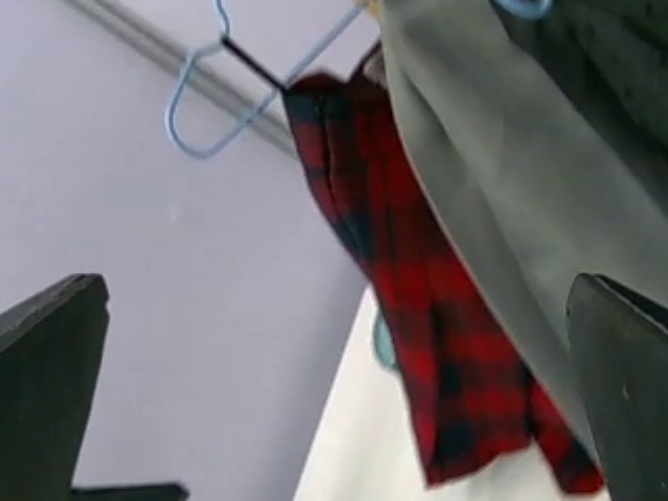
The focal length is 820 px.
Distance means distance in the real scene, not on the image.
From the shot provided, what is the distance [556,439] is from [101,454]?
1.726 feet

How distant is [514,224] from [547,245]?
17mm

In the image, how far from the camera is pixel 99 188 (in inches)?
39.99

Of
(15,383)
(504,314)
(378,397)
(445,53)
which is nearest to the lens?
(15,383)

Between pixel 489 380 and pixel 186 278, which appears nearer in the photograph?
pixel 489 380

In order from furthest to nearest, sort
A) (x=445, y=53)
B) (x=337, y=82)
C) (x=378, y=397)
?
(x=378, y=397) > (x=337, y=82) > (x=445, y=53)

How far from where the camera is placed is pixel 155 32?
1.072 metres

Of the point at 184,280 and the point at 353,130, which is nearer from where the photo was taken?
the point at 353,130

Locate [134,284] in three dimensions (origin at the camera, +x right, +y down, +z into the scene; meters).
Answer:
(-0.245, 0.041, 1.016)

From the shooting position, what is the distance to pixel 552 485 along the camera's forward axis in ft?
2.215

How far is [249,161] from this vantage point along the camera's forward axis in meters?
1.144

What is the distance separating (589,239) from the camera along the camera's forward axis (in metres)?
0.359

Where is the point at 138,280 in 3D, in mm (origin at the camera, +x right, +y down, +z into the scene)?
(-240, 36, 1019)

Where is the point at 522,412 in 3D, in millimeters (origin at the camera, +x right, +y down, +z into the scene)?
(148, 125, 648)

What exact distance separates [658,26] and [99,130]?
82.2 centimetres

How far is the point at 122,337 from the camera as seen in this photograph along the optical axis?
1014 millimetres

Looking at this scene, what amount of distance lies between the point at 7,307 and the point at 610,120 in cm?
75.3

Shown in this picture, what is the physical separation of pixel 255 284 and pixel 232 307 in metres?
0.047

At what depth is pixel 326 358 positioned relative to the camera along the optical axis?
3.759ft

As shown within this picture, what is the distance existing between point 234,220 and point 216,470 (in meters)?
0.322

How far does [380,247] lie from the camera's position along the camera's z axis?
51.5 cm

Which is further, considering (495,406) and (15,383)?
(495,406)

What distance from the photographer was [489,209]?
37.2cm
